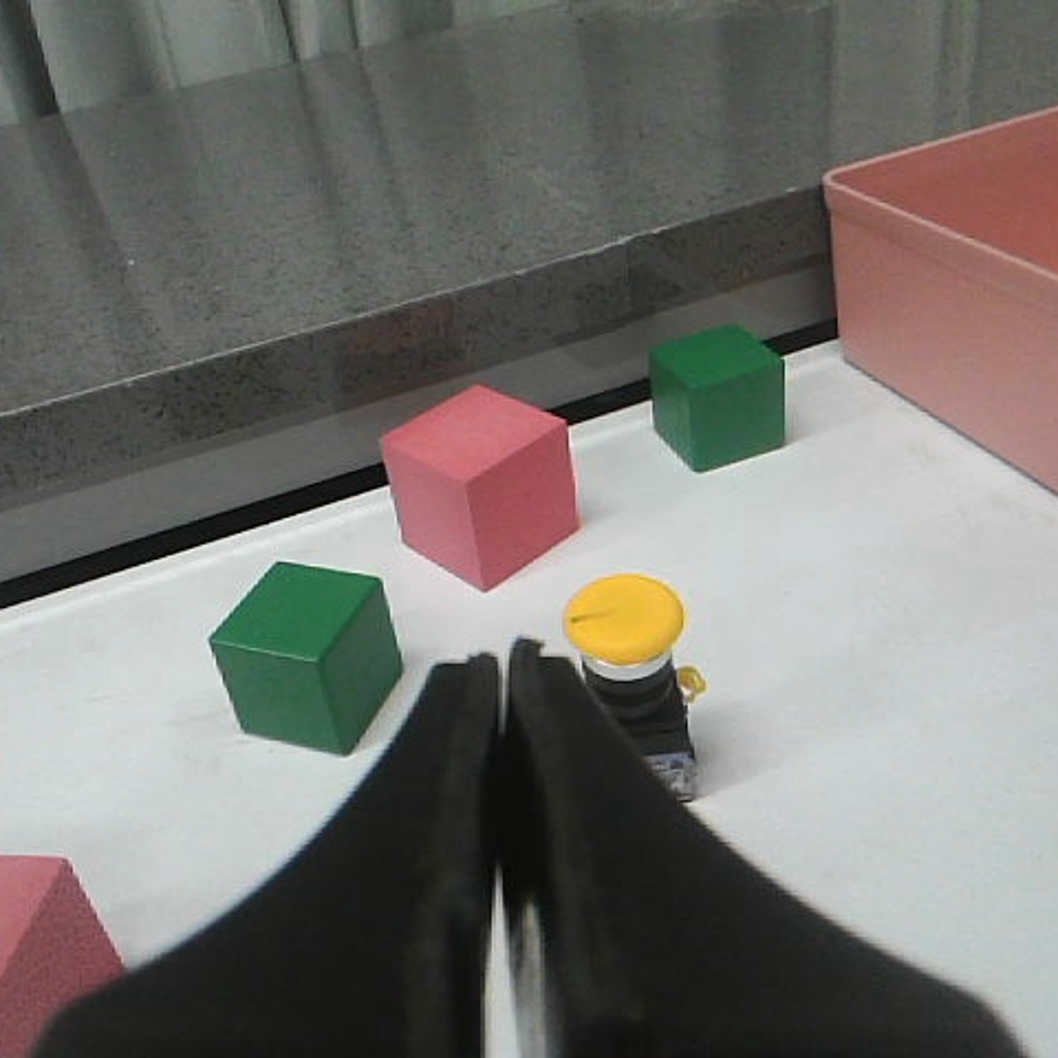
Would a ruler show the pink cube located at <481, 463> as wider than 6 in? no
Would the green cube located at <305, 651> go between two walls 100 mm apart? yes
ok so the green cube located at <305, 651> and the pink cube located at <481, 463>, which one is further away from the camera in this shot the pink cube
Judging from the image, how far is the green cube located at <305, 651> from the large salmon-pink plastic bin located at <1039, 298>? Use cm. about 31.1 cm
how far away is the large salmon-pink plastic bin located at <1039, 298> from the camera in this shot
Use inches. about 16.7 in
